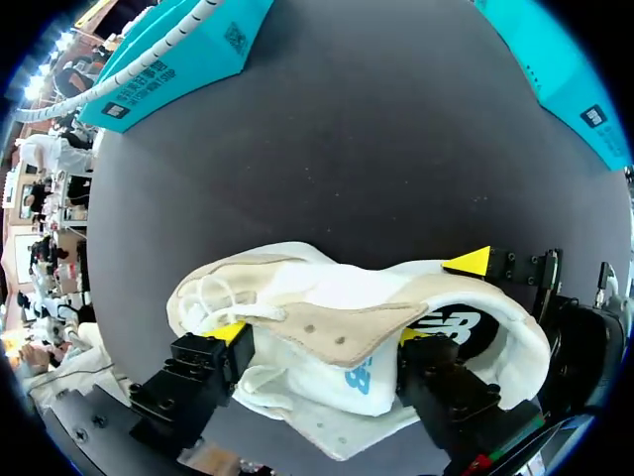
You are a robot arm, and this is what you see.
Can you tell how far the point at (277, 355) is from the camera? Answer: 9.5 cm
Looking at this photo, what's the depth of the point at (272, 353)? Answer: 9.5 cm
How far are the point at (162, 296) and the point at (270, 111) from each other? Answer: 27.2 cm
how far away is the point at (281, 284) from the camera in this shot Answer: 12.6 cm
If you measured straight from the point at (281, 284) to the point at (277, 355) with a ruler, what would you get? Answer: 4.5 cm
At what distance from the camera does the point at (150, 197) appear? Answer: 23.1 cm
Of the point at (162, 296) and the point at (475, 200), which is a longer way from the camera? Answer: The point at (162, 296)
